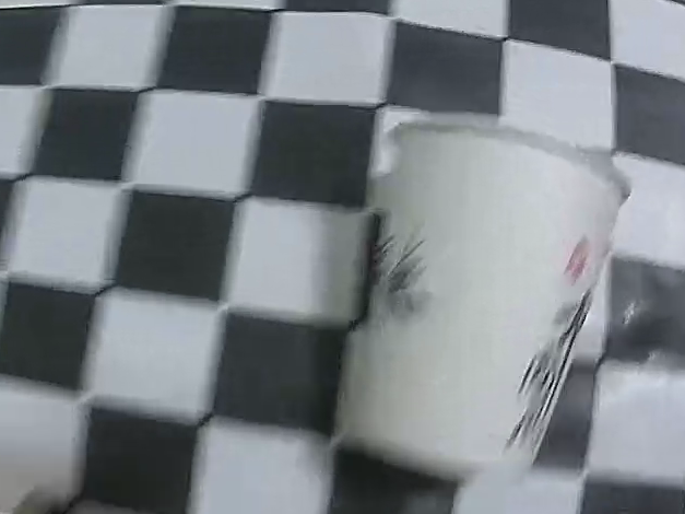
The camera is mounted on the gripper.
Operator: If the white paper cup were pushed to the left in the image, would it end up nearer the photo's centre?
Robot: yes
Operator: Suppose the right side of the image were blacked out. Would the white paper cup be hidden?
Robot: yes
